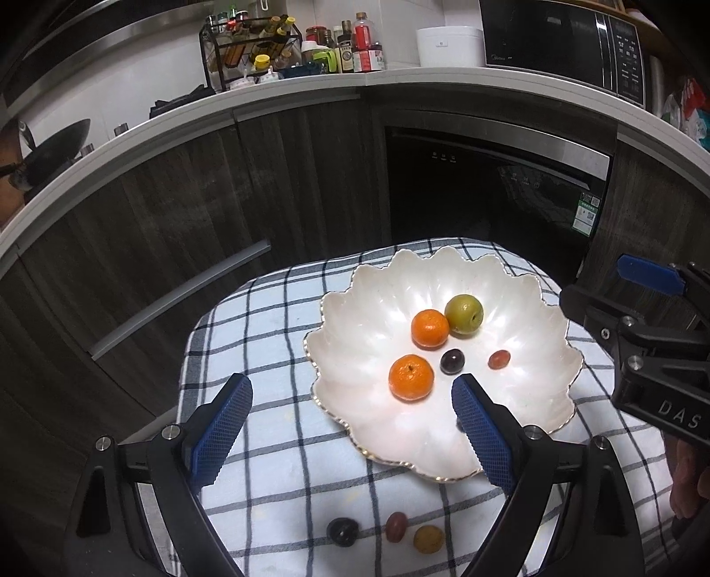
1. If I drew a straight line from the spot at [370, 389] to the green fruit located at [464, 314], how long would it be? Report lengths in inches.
5 inches.
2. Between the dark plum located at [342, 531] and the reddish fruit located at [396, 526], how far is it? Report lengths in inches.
2 inches.
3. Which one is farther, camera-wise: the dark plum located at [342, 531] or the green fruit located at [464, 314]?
The green fruit.
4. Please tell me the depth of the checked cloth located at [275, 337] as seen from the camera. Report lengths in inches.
14 inches.
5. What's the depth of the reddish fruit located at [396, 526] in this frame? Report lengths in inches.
7 inches.
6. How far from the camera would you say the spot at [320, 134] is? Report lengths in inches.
24 inches.
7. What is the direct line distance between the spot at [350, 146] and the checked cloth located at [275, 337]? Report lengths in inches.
23 inches.
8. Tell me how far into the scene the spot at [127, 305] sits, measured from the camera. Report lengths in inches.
19 inches.
